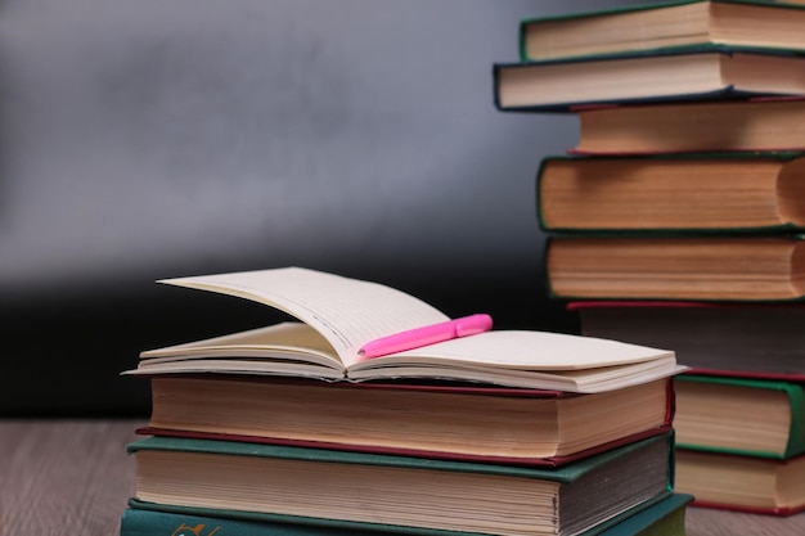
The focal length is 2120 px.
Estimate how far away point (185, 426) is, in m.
1.027
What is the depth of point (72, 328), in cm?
151.8
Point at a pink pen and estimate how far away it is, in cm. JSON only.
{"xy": [427, 336], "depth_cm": 101.6}
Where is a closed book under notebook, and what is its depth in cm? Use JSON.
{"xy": [410, 417], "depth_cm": 97.1}
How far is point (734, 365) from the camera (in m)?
1.191
